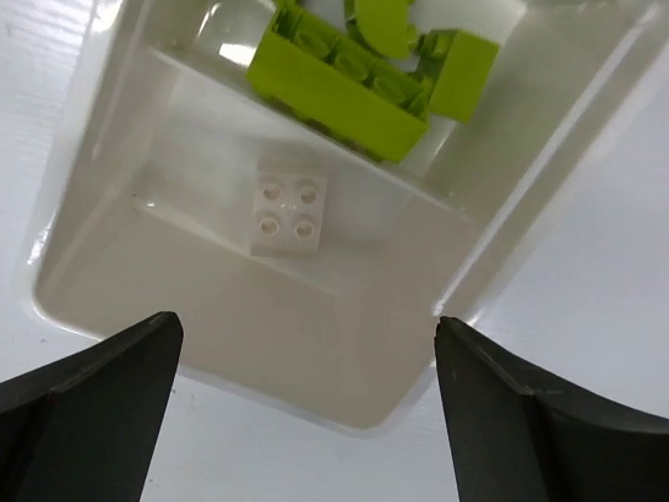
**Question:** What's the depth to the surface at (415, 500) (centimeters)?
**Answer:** 32.9 centimeters

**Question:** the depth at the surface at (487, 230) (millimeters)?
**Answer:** 177 millimeters

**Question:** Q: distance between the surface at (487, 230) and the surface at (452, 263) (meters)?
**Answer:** 0.019 meters

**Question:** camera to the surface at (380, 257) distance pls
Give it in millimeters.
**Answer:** 251 millimeters

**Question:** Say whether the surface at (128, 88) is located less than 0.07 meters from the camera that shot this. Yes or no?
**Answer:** no

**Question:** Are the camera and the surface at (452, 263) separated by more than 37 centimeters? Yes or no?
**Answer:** no

